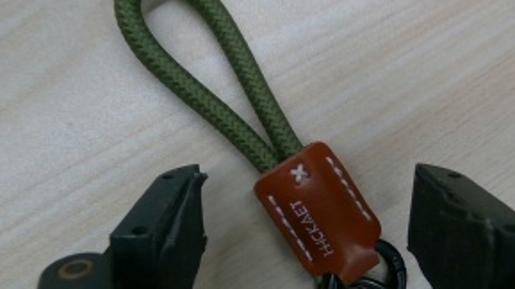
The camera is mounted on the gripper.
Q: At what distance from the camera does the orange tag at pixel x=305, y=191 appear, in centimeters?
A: About 10.3 centimeters.
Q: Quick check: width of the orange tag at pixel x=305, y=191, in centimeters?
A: About 2.3 centimeters.
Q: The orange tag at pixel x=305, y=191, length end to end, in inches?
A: About 1.5 inches.
